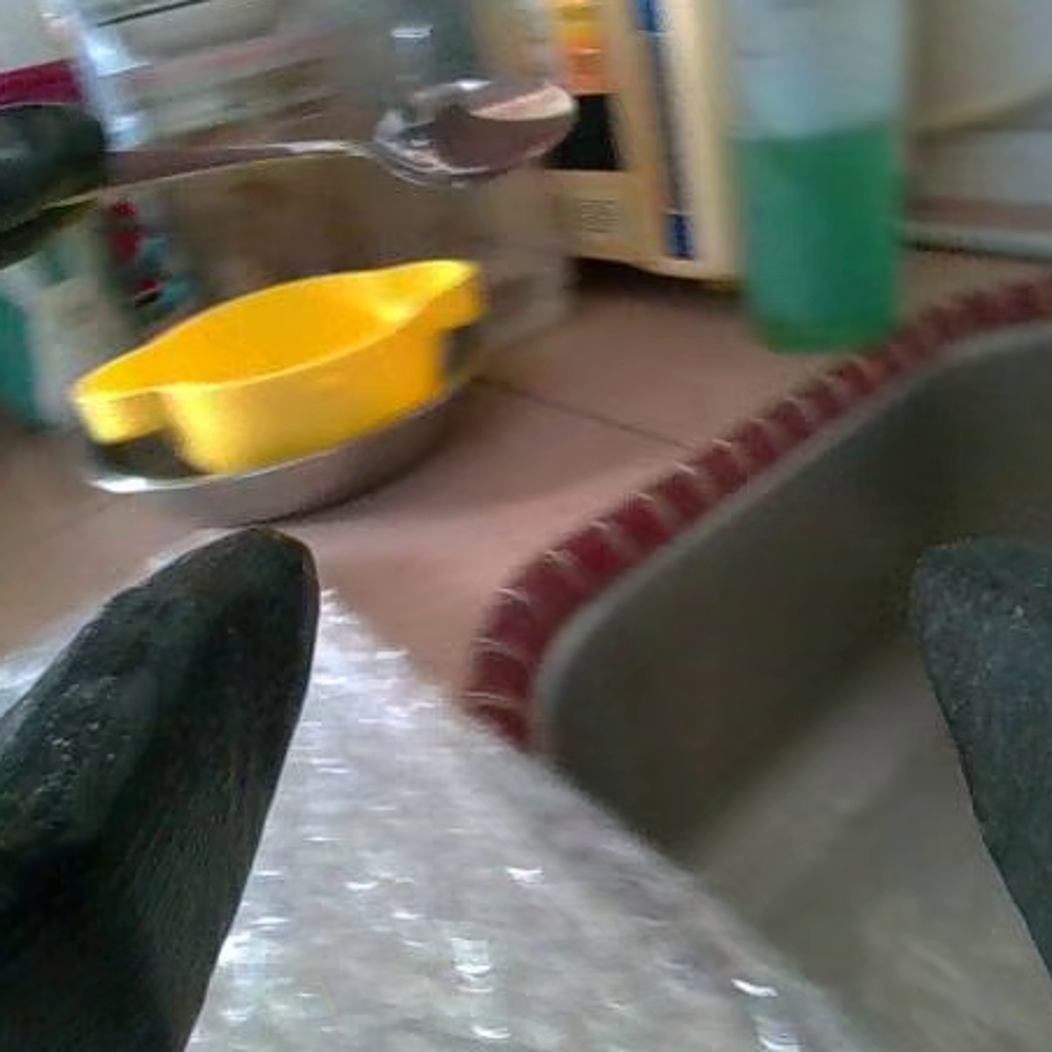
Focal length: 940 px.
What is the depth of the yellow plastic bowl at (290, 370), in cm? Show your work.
True size ≈ 13.9 cm
Edges: (87, 428), (481, 316)
Size in pixels = √((481 - 87)² + (428 - 316)²) = 410 px
Distance from the camera = focal length · true size / size in pixels = 940 · 13.9 / 410 = 31.9 cm
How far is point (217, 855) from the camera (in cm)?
7.4
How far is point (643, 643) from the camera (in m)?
0.276
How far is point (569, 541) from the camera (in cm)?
27.9
